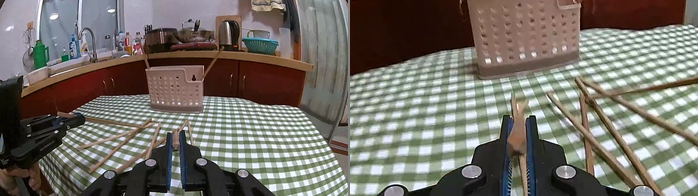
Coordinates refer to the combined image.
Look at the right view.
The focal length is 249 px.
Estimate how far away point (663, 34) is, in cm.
53.9
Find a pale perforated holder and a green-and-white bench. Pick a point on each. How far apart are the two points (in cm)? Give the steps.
Pale perforated holder: pixel (526, 32), depth: about 38.8 cm
Green-and-white bench: pixel (379, 125), depth: about 30.7 cm
Difference across the image: about 25.1 cm
Depth difference = 38.8 - 30.7 = 8.1 cm
Total distance = sqrt(difference across the image^2 + depth difference^2) = sqrt(25.1^2 + 8.1^2) = 26.4 cm
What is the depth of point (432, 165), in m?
0.240
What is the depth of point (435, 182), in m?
0.217
